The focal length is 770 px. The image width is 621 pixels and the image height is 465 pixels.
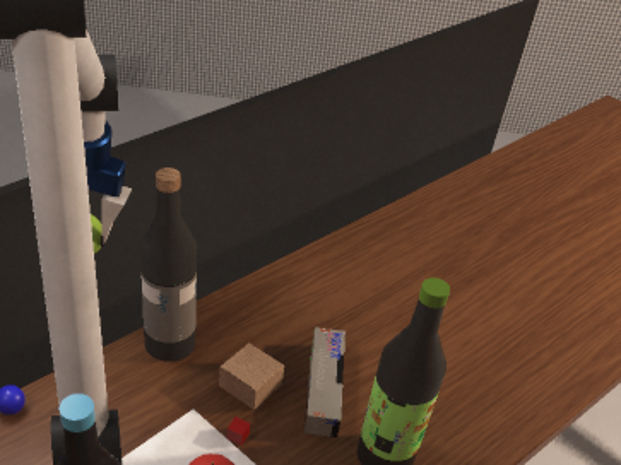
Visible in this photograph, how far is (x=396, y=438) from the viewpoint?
0.94 m

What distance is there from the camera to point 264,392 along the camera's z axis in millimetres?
1057

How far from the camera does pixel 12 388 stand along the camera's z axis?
0.99 m

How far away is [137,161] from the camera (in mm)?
1319

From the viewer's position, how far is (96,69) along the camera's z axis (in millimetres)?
841

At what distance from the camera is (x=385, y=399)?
3.001ft

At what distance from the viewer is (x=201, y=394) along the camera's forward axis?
106.7cm

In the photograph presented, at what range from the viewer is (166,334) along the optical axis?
3.519ft

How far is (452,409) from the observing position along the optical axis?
3.615 ft
